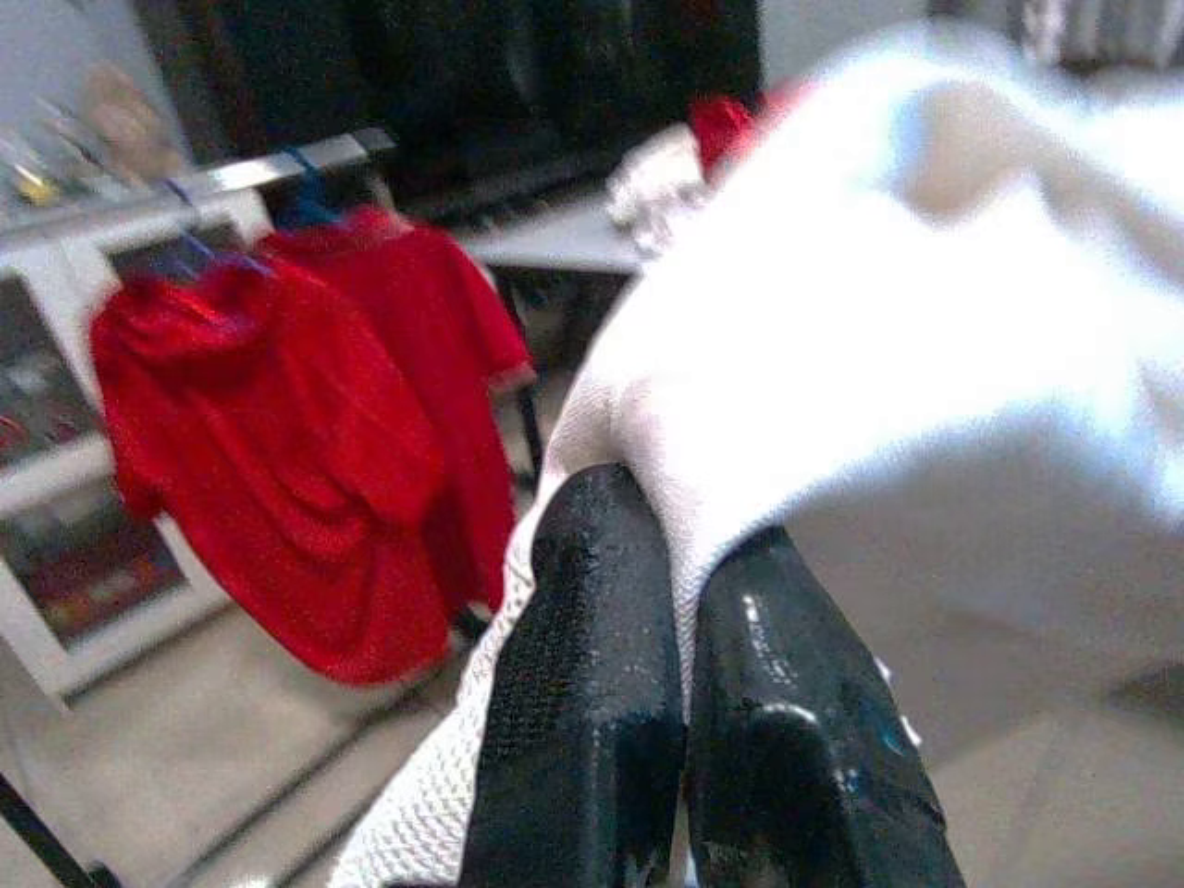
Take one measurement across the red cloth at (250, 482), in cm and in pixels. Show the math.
Physical span ~ 39.6 cm
Edge pixels: (129, 505), (435, 447)
Span in the image = sqrt((435 - 129)**2 + (505 - 447)**2) = 311 px
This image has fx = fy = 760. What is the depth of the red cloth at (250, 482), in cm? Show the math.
Depth = focal length * physical span / span in the image = 760 * 39.6 / 311 = 96.8 cm
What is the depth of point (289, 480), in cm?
93.9
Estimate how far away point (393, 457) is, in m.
0.941
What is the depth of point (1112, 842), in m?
0.887
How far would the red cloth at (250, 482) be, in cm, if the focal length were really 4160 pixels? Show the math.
Depth = focal length * physical span / span in the image = 4160 * 39.6 / 311 = 529.7 cm
